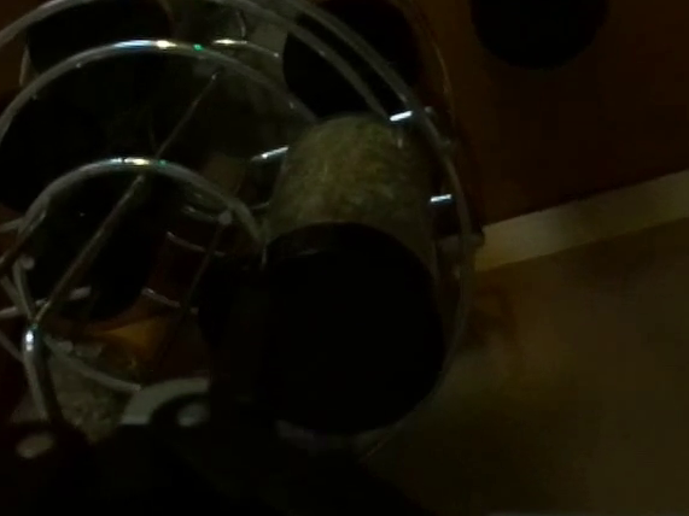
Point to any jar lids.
(352, 329)

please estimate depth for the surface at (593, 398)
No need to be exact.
30 cm

